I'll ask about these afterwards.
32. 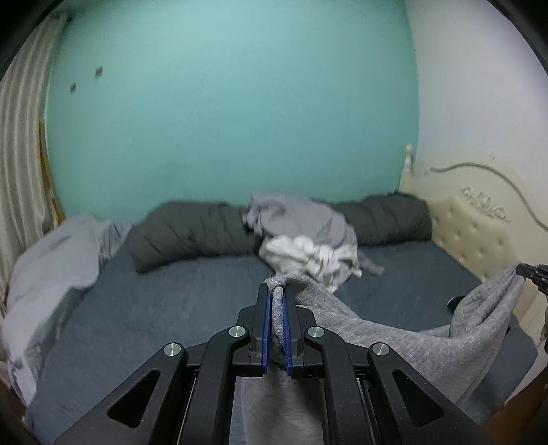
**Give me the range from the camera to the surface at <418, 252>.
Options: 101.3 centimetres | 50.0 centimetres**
101.3 centimetres

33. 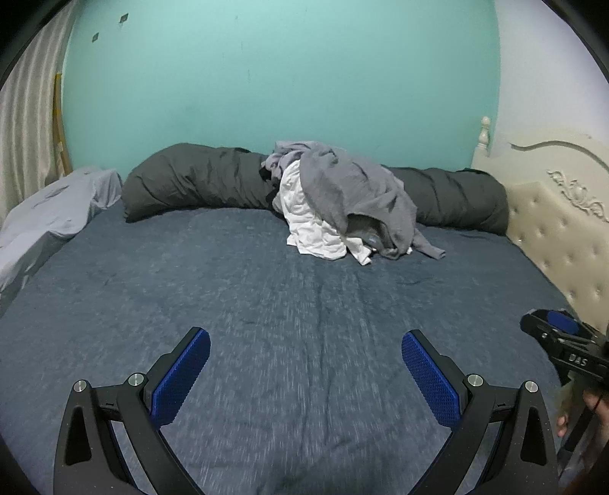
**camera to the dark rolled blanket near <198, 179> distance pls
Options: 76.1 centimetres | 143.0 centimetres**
76.1 centimetres

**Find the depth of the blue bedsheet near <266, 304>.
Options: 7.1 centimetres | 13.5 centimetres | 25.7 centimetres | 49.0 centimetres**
49.0 centimetres

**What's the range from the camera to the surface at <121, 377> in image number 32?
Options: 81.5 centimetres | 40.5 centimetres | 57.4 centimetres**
40.5 centimetres

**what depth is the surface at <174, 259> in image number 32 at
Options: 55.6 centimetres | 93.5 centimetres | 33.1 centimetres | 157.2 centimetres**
93.5 centimetres

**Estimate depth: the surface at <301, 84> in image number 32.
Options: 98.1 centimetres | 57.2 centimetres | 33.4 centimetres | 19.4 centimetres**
98.1 centimetres

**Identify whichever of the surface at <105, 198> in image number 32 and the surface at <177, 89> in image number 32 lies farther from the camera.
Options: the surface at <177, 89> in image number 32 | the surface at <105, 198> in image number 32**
the surface at <105, 198> in image number 32

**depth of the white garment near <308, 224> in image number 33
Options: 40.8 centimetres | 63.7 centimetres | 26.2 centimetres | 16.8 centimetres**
63.7 centimetres

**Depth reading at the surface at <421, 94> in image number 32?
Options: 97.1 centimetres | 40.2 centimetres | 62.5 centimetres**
97.1 centimetres

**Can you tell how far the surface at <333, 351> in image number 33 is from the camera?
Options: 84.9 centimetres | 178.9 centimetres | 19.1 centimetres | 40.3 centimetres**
40.3 centimetres

